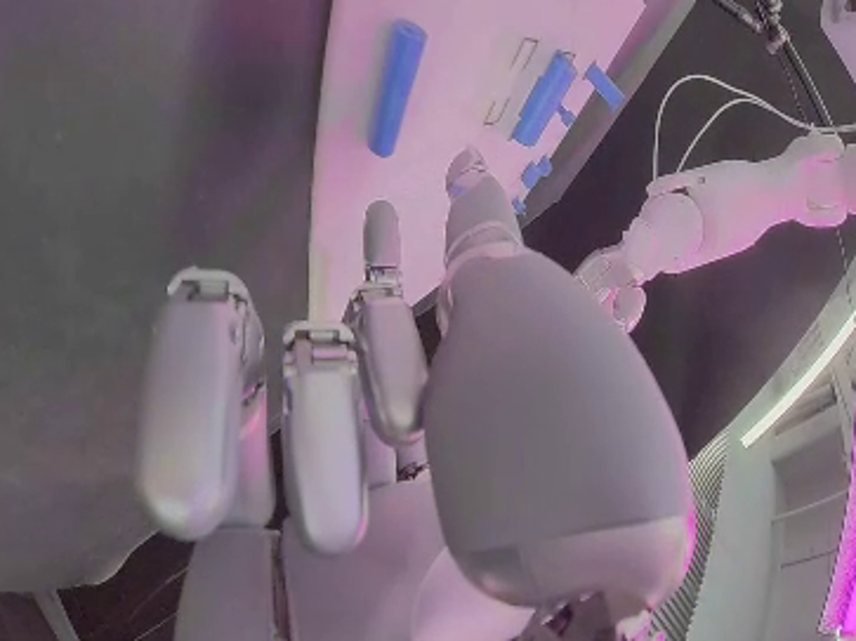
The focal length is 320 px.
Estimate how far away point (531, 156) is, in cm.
35.1
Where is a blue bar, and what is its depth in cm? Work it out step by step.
Pixel: (394, 83)
Edge pixels: (378, 153), (410, 23)
Size in pixels = √((410 − 378)² + (153 − 23)²) = 134 px
Real size ≈ 4.8 cm
Depth = focal length × real size ÷ size in pixels = 320 × 4.8 ÷ 134 = 11.5 cm
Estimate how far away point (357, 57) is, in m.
0.108
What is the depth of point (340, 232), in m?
0.188
